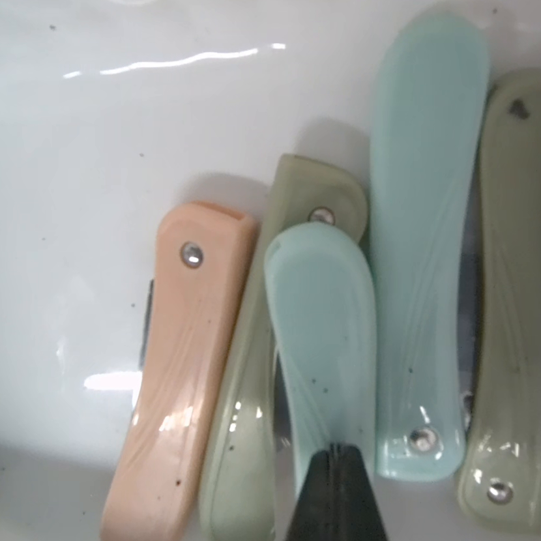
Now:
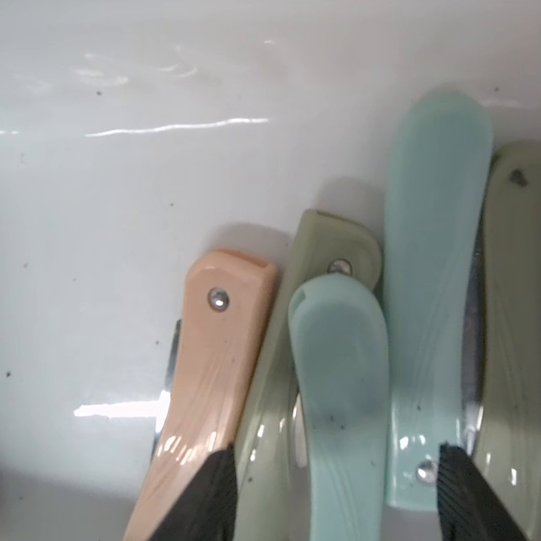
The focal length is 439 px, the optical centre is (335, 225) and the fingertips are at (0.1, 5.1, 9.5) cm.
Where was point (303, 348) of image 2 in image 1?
[280, 304]
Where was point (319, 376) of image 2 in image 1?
[297, 334]
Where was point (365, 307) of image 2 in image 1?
[347, 257]
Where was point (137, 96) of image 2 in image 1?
[97, 30]
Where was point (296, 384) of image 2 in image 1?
[275, 345]
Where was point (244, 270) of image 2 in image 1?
[218, 223]
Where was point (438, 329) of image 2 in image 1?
[431, 282]
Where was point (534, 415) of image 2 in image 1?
[538, 377]
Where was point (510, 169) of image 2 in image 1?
[510, 100]
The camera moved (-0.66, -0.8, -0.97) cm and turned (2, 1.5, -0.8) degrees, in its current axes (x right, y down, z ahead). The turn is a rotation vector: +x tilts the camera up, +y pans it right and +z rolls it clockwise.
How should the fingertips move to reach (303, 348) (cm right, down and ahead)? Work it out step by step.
In image 1: (280, 304)
Lens distortion: small
With the camera's turn undone = (280, 304) rotated by (-2, -1.5, 0.8) degrees = (267, 319)
Shift in x = 267 - 303 = -36 px
Pixels from centre = 267 - 335 = -68 px
Depth = (focal length × move right - pixels from centre × move ahead) / shift = (439 × (-0.66) - (-68) × (-0.97)) / (-36) = (-289.74 - 65.96) / (-36) = -355.7 / (-36) = 9.9 cm
Right of the camera ≈ -0.7 cm
Down from the camera ≈ 2.6 cm
Offset = (right, down, depth) - fingertips = (-0.7, 2.6, 9.9) - (0.1, 5.1, 9.5) = (-0.8, -2.5, 0.4) cm
Between the fingers? no
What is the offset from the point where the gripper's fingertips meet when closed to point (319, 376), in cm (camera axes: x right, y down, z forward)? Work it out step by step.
In image 1: (297, 334)
Lens distortion: small
With the camera's turn undone = (297, 334) rotated by (-2, -1.5, 0.8) degrees = (283, 350)
Shift in x = 283 - 319 = -36 px
Pixels from centre = 283 - 335 = -52 px
Depth = (focal length × move right - pixels from centre × move ahead) / shift = (439 × (-0.66) - (-52) × (-0.97)) / (-36) = (-289.74 - 50.44) / (-36) = -340.18 / (-36) = 9.4 cm
Right of the camera ≈ -0.3 cm
Down from the camera ≈ 3.0 cm
Offset = (right, down, depth) - fingertips = (-0.3, 3.0, 9.4) - (0.1, 5.1, 9.5) = (-0.4, -2.1, -0.1) cm
Between the fingers? no
